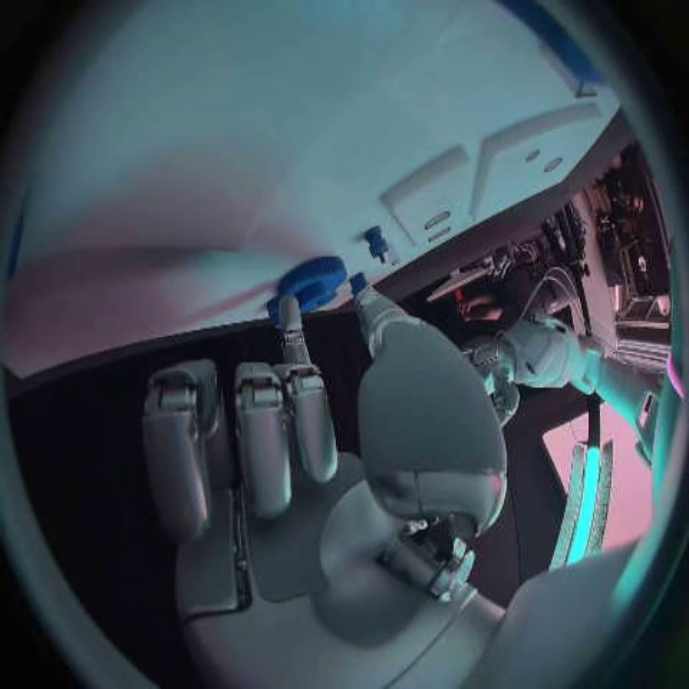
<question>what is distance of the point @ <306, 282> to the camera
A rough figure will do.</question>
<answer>138 mm</answer>
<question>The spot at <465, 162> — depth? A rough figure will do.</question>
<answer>73 mm</answer>
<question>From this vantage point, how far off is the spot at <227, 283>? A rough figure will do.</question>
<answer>111 mm</answer>
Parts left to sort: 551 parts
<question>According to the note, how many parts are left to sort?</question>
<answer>There are 551 parts left to sort.</answer>
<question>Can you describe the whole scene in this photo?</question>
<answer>A grey robotic hand reaches toward a pale surface where some blue parts, including a ridged round one, are resting. Another robotic arm and hand are visible on the right, near a glowing cyan strip. The background on the right is dark and cluttered.</answer>
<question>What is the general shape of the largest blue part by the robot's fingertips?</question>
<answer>Round with a ridged edge</answer>
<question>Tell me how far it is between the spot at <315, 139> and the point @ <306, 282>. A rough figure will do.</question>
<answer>92 mm</answer>
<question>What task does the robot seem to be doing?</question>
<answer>Handling small blue parts</answer>
